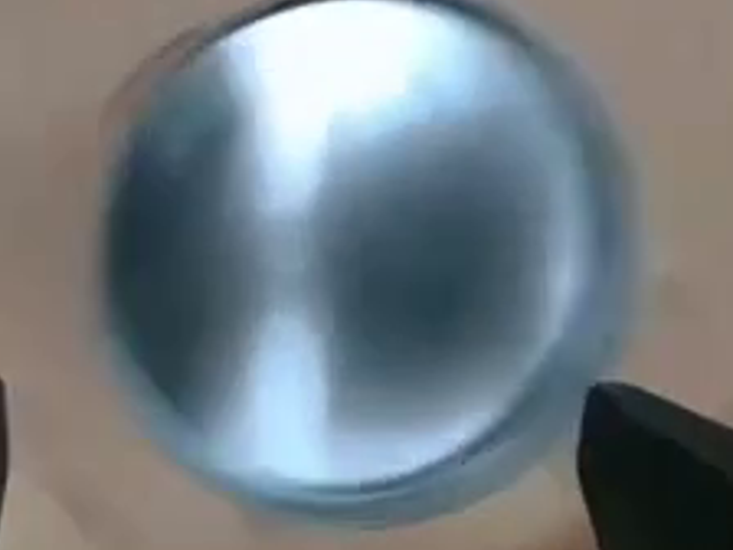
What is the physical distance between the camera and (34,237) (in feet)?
0.711

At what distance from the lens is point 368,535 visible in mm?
250

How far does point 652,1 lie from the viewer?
243mm

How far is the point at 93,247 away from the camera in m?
0.220

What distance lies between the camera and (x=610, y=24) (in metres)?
0.242

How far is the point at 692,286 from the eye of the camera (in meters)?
0.259

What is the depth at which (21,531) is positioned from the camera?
0.228 m

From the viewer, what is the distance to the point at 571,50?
241 mm

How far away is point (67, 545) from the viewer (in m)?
0.232
